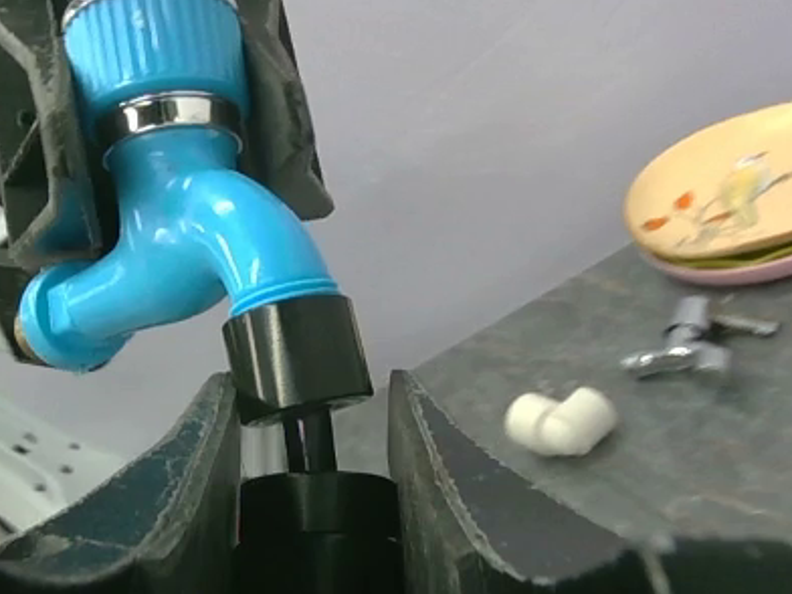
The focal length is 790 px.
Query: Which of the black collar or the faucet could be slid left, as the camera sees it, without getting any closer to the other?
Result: the faucet
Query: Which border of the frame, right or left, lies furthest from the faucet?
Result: right
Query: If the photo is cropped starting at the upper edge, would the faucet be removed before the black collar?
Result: yes
